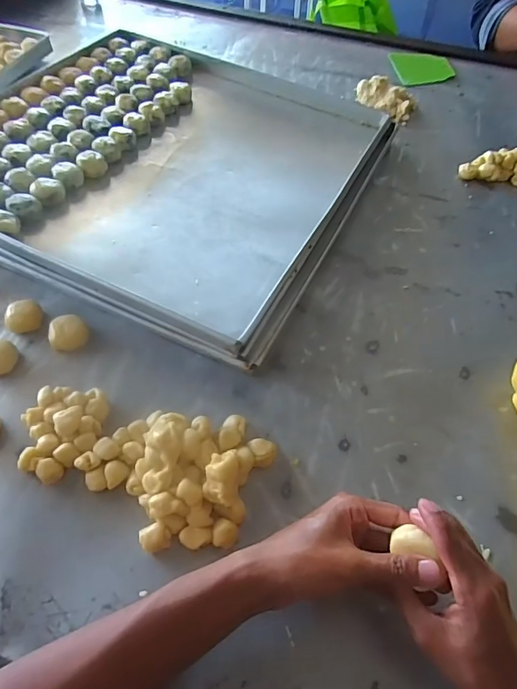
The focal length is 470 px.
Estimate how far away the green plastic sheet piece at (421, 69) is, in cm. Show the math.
Edge pixels: (393, 69), (454, 69)
Physical size ≈ 11.6 cm
Size in pixels = 454 - 393 = 61 px
Distance from the camera = focal length · physical size / size in pixels = 470 · 11.6 / 61 = 89.4 cm
